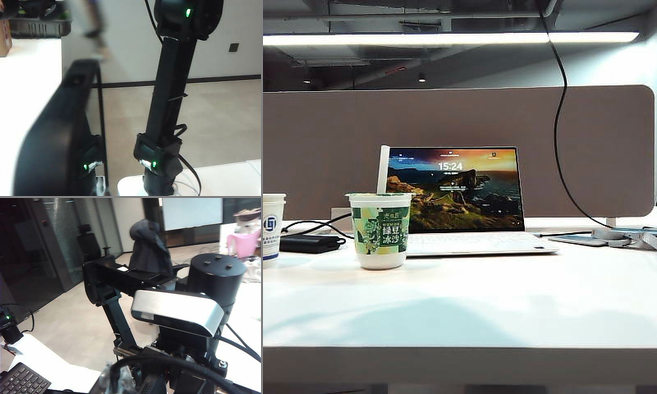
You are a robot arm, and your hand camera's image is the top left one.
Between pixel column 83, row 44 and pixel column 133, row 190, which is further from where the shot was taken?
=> pixel column 83, row 44
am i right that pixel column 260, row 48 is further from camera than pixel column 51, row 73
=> yes
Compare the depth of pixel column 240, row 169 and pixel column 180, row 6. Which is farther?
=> pixel column 240, row 169
